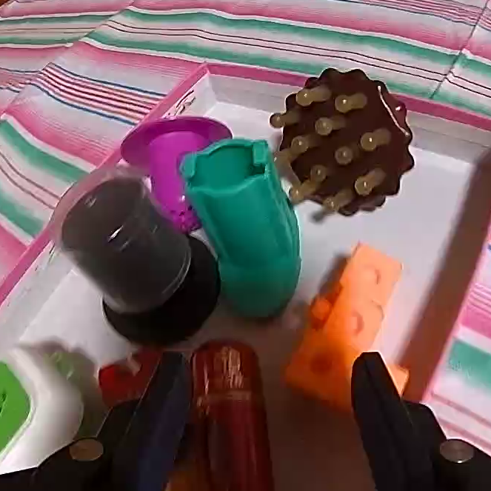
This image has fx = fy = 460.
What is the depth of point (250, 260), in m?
0.180
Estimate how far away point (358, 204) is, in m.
0.185
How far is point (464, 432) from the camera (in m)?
0.147
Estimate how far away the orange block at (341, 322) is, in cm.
16.8
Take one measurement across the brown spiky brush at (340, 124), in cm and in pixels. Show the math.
Actual size ≈ 6.4 cm
Opposite edges: (332, 68), (354, 214)
Size in pixels = sqrt((354 - 332)^2 + (214 - 68)^2) = 148 px
